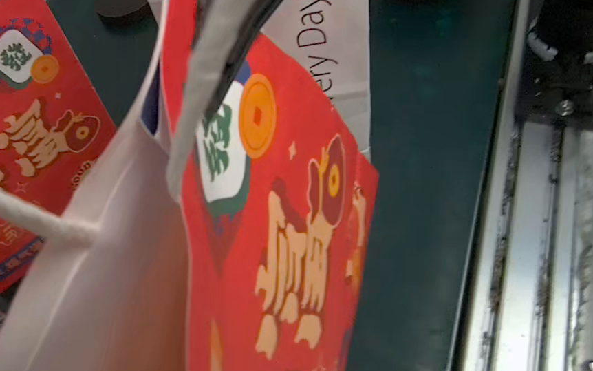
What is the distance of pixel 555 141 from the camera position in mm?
513

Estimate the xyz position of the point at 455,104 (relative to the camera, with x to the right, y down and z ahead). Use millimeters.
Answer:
(151, -80, 542)

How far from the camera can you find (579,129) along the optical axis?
0.51 metres

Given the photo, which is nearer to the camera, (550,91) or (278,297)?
(278,297)

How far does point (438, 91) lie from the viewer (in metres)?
0.55

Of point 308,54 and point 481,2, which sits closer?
point 308,54

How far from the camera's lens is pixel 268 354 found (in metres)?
0.15

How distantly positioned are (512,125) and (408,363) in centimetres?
24.2

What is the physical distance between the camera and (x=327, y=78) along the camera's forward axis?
14.47 inches

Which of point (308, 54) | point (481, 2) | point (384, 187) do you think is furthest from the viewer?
point (481, 2)

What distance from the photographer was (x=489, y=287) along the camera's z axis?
446mm

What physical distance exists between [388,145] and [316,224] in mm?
343

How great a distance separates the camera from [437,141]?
520 millimetres

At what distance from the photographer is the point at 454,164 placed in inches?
19.91

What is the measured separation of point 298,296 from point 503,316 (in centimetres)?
30.2

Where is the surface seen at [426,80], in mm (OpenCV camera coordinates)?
(129, -108, 561)

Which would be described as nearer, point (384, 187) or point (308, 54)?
point (308, 54)

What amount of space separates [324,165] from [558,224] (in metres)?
0.33

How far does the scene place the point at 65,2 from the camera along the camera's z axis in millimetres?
733

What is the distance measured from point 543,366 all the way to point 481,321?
0.04 meters

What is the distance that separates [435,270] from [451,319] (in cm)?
3.9

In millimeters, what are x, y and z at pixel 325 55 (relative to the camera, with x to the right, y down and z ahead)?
(17, -89, 353)

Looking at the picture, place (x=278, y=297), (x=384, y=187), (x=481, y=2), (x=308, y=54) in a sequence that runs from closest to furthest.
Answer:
(x=278, y=297) → (x=308, y=54) → (x=384, y=187) → (x=481, y=2)
